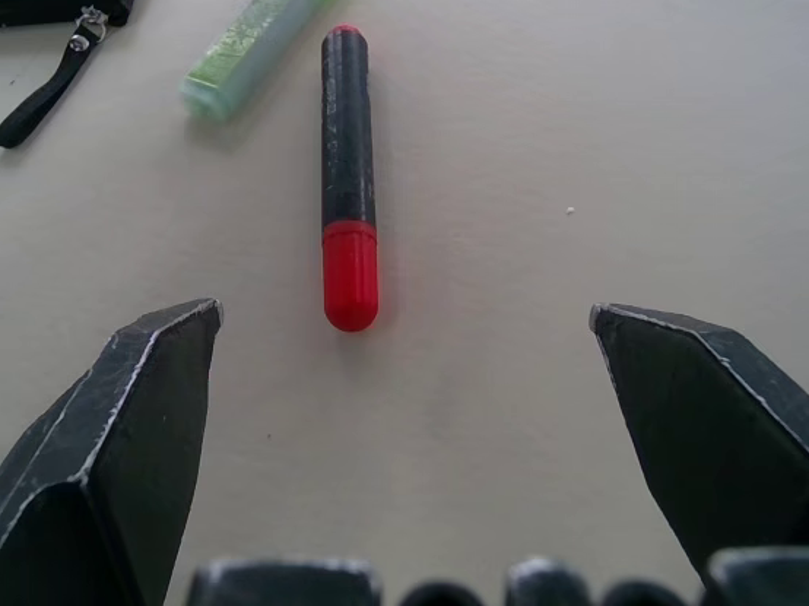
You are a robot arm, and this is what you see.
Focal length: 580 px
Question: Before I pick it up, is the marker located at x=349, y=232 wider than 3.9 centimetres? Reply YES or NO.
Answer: NO

